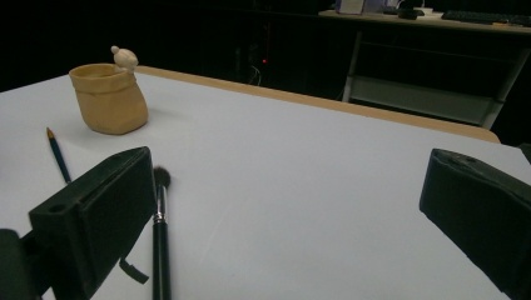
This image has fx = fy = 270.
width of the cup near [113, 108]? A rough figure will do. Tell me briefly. It measures about 76 mm.
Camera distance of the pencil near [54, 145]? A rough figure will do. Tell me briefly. 328 mm or so.
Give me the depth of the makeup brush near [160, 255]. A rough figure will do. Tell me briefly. I'd estimate 195 mm.
